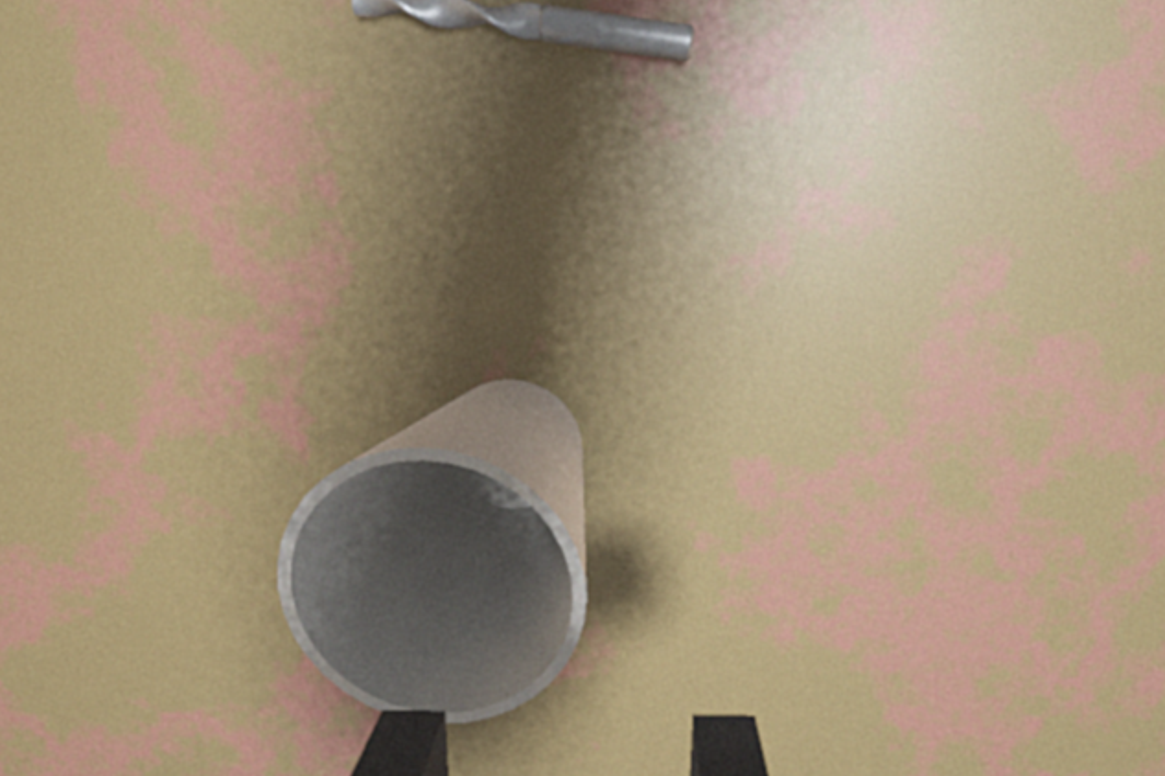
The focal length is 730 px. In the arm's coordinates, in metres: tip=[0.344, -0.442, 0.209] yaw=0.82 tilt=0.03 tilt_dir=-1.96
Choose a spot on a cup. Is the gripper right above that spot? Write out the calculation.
Cup: pixel (446, 558)
Going straight down, the gripper lands at: (613, 475)
Error right in the image ≈ -0.051 m
Error up in the image ≈ -0.013 m
Image right, in the arm's axes = (cos(yaw), sin(yaw)) = (cos(0.82), sin(0.82)) = (0.682, 0.731)
Image up, in the arm's axes = (-sin(yaw), cos(yaw)) = (-0.731, 0.682)
Move = error right × image right + error up × image up = -0.051 × (0.682, 0.731) + (-0.013) × (-0.731, 0.682) = (-0.025, -0.046) m
Target = tip + move = (0.344, -0.442) + (-0.025, -0.046) = (0.319, -0.488) m
Distance to move = √((-0.025)² + (-0.046)²) = 0.052 m
Lined up (within 0.02 m)? 0.052 ≥ 0.02, so no
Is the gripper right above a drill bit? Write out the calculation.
Drill bit: pixel (534, 21)
Going straight down, the gripper lands at: (613, 475)
Error right in the image ≈ -0.025 m
Error up in the image ≈ 0.149 m
Image right, in the arm's axes = (cos(yaw), sin(yaw)) = (cos(0.82), sin(0.82)) = (0.682, 0.731)
Image up, in the arm's axes = (-sin(yaw), cos(yaw)) = (-0.731, 0.682)
Move = error right × image right + error up × image up = -0.025 × (0.682, 0.731) + 0.149 × (-0.731, 0.682) = (-0.126, 0.083) m
Target = tip + move = (0.344, -0.442) + (-0.126, 0.083) = (0.218, -0.359) m
Distance to move = √((-0.126)² + 0.083²) = 0.151 m
Lined up (within 0.02 m)? 0.151 ≥ 0.02, so no
